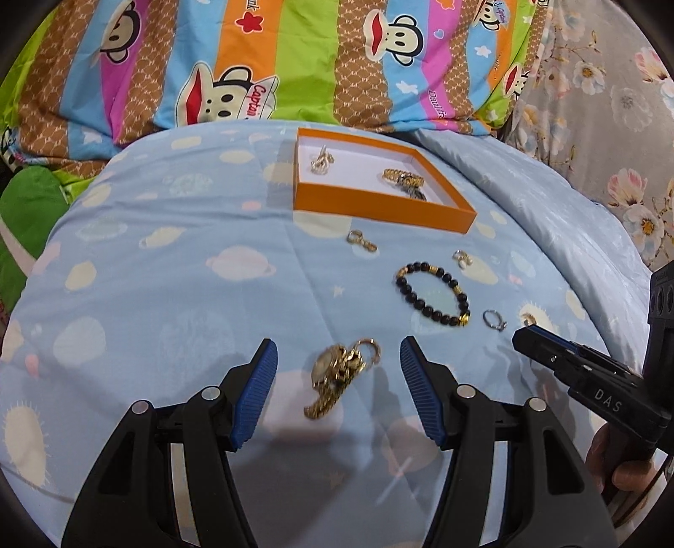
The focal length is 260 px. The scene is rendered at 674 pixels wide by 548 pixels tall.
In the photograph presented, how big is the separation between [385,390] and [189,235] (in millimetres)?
191

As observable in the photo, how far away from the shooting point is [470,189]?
41.6 centimetres

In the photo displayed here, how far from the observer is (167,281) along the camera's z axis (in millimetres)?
158

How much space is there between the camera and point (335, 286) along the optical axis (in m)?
0.189

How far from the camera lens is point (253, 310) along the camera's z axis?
0.160 m

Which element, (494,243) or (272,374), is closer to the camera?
(272,374)

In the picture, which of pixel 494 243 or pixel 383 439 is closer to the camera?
pixel 383 439

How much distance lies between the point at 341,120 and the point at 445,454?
23.64 inches

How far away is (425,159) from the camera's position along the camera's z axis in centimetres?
37.6

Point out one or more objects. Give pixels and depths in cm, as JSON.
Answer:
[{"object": "gold watch", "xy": [337, 375], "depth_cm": 13.7}, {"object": "blue quilt", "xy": [169, 337], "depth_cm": 13.1}, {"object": "orange box", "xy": [381, 211], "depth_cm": 25.1}]

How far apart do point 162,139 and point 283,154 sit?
0.237m

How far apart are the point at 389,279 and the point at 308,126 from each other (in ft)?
1.325

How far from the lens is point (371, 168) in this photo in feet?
1.188

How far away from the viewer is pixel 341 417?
0.125 meters

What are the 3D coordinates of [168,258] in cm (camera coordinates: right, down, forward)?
(-13.2, -1.2, 17.2)

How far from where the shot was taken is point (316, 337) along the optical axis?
15.7 centimetres

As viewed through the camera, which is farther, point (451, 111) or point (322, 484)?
point (451, 111)

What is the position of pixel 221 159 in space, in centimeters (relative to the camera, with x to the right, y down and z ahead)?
(-15.3, -15.2, 29.7)
